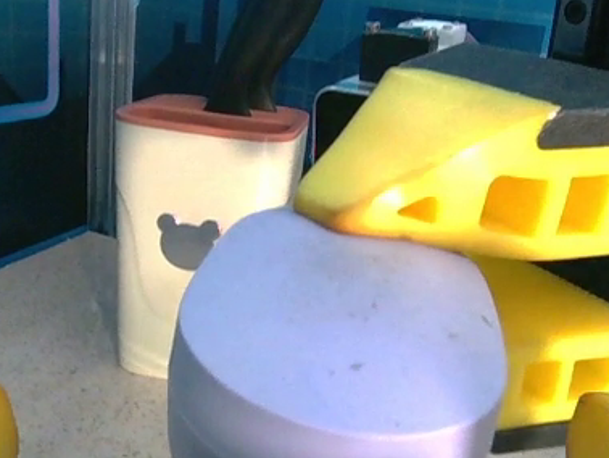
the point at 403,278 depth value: 0.08 metres.
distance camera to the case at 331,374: 0.07 metres.
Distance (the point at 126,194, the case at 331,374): 0.40 metres.
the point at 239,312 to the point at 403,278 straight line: 0.02 metres.
